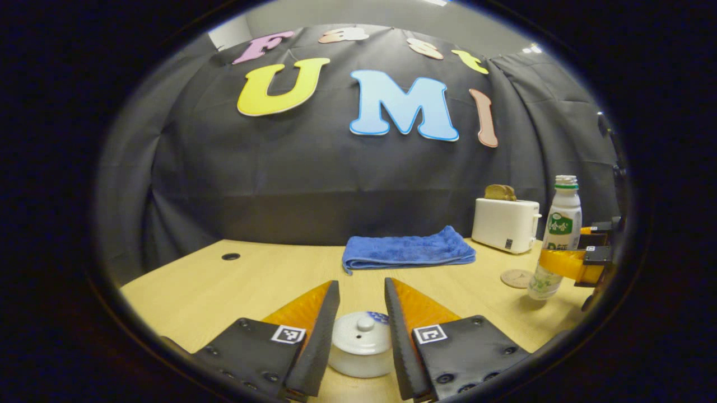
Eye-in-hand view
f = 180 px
**Question:** Tell me the distance from the viewpoint to the spot at (214, 165). Give it in cm. Tell me briefly.
**Answer:** The camera is 44 cm from the spot at (214, 165).

**Question:** Any idea how far the spot at (442, 146) is from the spot at (246, 254)? Give it in cm. Tell me briefly.
**Answer:** Somewhere around 73 cm.

**Question:** Can you tell how far the spot at (328, 197) is from the camera? Give it in cm. Tell me briefly.
**Answer:** The depth is 51 cm.

**Question:** Please tell me the depth of the spot at (494, 152) as seen from the camera. Give it in cm. Tell me briefly.
**Answer:** 56 cm, roughly.

